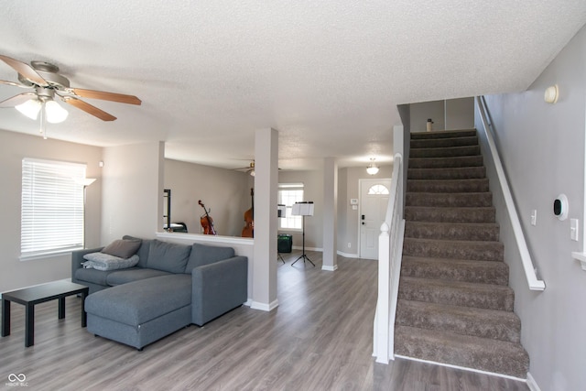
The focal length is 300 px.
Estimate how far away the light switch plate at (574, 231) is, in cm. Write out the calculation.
Edge pixels: (574, 218), (574, 241)
Actual size ≈ 13.0 cm
Size in pixels = 241 - 218 = 23 px
Distance from the camera = focal length * actual size / size in pixels = 300 * 13.0 / 23 = 169.6 cm
